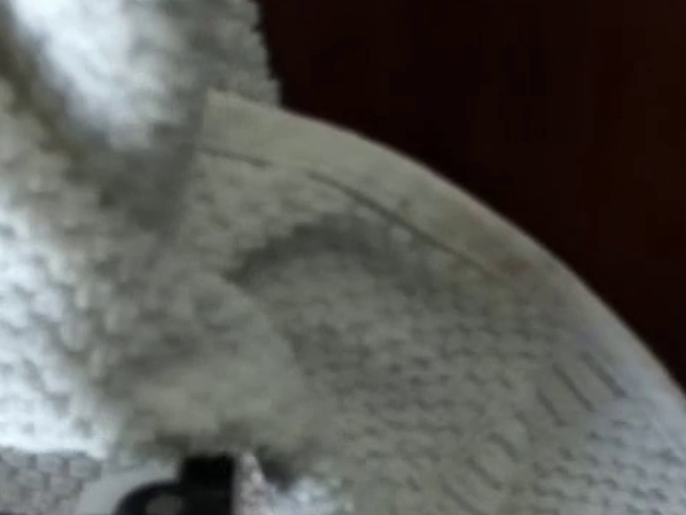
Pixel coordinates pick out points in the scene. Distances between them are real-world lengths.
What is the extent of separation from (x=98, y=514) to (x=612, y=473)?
0.09 metres

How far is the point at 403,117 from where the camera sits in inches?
6.20

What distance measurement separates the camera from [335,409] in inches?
6.25

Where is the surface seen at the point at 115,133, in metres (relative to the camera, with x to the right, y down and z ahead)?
(-0.029, -0.016, 0.135)

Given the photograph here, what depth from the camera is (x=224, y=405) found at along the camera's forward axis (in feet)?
0.48

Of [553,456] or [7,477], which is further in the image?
[553,456]

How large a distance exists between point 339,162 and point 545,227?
0.04 m

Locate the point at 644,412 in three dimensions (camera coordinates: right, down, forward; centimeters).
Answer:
(4.7, 2.4, 17.0)

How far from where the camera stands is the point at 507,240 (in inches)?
6.27

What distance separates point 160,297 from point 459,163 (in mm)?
50

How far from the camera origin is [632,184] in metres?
0.16

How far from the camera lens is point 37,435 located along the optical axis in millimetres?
141

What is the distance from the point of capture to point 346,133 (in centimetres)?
15.0

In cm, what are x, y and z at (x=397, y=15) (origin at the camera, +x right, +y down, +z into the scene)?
(0.7, -3.3, 15.0)

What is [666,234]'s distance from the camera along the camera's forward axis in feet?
0.55

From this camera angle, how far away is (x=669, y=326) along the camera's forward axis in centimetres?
17.6

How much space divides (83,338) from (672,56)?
0.295 ft

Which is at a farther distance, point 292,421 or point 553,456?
point 553,456

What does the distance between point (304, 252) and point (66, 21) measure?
46 mm

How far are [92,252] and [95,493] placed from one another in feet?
0.10
